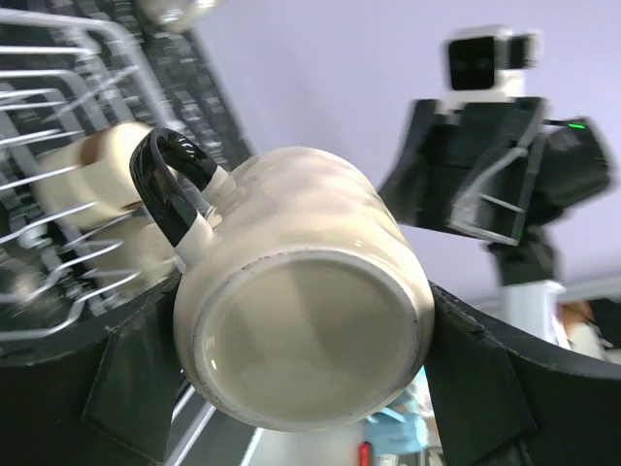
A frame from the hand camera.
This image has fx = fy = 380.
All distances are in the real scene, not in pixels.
The straight-line distance between the spot at pixel column 0, row 149 and the spot at pixel column 69, row 323 is 6.3 inches.
The straight-line distance between the spot at pixel column 165, row 287 and the spot at pixel column 75, row 255 is 11.2 inches.
The straight-line distance between the spot at pixel column 568, row 302 and the spot at pixel column 58, row 169 is 36.1 inches.
